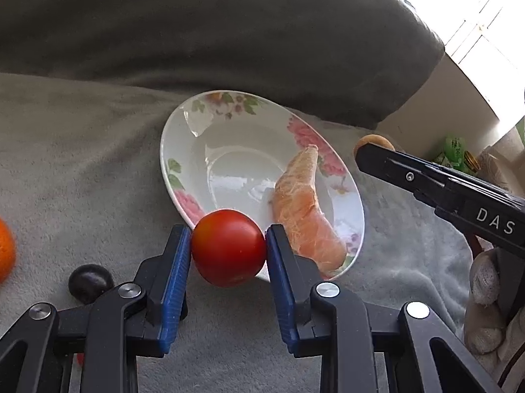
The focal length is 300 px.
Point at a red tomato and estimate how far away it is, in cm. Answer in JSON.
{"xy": [229, 247], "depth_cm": 11.0}
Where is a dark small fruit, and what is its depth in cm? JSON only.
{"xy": [90, 282], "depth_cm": 13.0}
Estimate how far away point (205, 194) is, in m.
0.209
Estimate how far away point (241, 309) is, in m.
0.172
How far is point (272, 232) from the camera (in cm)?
11.6
